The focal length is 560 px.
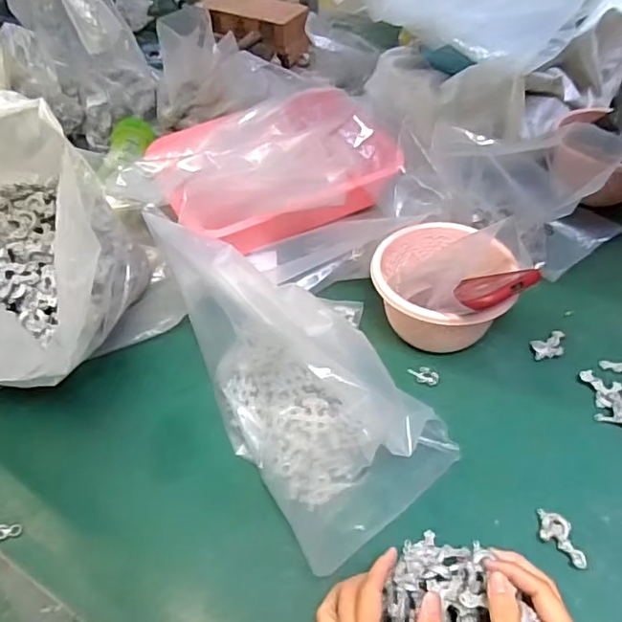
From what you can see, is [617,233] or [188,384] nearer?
[188,384]

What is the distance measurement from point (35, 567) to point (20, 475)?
0.305 feet

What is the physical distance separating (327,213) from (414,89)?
0.221m

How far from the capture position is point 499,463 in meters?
0.527

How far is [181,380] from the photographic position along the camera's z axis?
1.979 ft

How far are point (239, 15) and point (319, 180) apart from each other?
0.604m

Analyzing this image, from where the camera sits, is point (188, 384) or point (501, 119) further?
point (501, 119)

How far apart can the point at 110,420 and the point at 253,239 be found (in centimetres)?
27.9

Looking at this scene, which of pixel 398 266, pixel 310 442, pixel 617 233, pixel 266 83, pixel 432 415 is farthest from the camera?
pixel 266 83

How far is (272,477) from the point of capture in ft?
1.624

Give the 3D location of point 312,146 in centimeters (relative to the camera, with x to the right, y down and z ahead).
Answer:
(0.2, -20.3, 69.9)

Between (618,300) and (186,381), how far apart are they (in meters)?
0.515

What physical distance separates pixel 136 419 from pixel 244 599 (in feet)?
0.688

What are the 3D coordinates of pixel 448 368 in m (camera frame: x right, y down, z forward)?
(0.147, 0.062, 0.605)

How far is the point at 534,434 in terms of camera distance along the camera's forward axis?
54.7 centimetres

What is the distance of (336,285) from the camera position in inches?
27.61

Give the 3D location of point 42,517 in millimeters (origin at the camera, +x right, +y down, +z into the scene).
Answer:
(-242, 186, 507)

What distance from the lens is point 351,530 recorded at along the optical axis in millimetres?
449

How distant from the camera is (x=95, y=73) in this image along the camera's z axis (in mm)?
901

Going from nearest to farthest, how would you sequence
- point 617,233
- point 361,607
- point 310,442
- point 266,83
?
point 361,607, point 310,442, point 617,233, point 266,83

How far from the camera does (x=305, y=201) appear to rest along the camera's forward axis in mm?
716

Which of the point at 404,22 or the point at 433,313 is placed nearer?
the point at 433,313

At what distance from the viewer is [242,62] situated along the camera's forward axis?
875 mm
